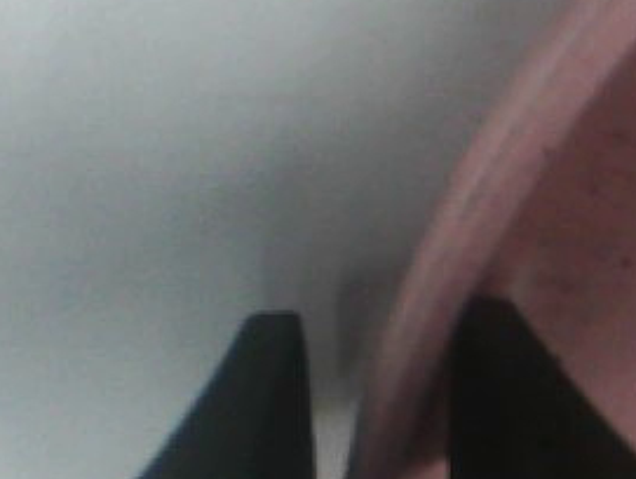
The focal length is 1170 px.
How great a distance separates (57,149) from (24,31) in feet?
0.041

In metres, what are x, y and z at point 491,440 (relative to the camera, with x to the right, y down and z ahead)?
(0.014, 0.016, 0.097)

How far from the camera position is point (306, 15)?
114mm

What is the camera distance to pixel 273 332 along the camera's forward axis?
112 mm

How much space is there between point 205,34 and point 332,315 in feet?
0.112

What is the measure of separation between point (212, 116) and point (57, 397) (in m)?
0.036

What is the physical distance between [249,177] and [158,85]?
0.044 feet

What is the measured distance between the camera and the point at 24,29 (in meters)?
0.112

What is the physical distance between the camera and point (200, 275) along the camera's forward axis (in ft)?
0.410

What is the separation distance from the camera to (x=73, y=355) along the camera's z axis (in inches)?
5.02

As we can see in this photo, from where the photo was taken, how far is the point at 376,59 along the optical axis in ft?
0.381

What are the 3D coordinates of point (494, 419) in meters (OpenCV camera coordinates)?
(0.014, 0.014, 0.098)

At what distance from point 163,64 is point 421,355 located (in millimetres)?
38

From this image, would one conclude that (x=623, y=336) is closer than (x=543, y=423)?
No

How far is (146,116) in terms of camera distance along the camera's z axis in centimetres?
11.7

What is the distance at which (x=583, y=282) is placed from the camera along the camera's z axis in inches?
4.92

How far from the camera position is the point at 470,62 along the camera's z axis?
0.385 feet

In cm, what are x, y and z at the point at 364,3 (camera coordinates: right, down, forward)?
(0.5, -2.3, 11.4)

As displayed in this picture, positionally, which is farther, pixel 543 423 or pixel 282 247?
pixel 282 247

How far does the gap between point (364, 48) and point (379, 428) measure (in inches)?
1.46
